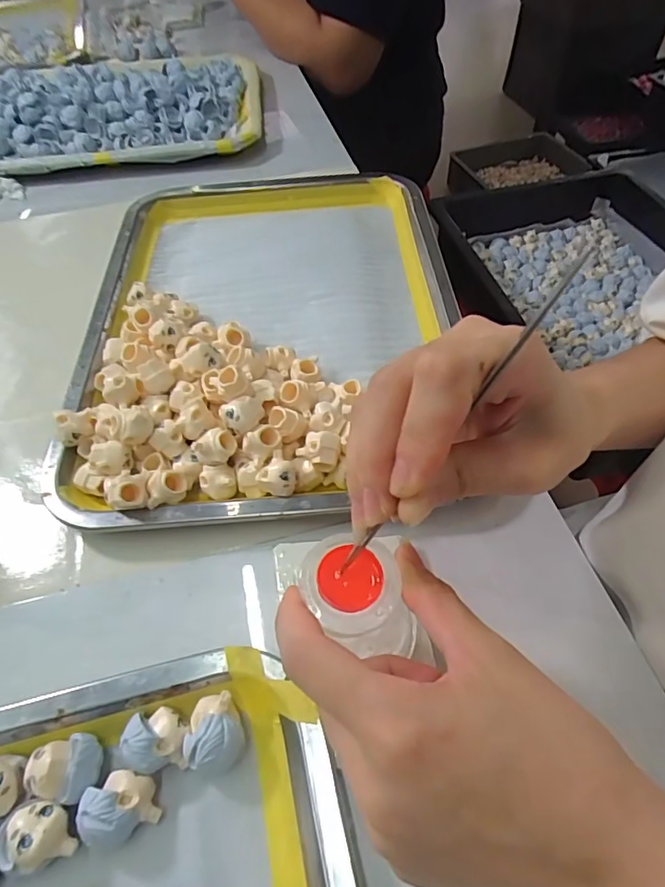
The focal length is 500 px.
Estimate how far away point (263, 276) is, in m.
0.35
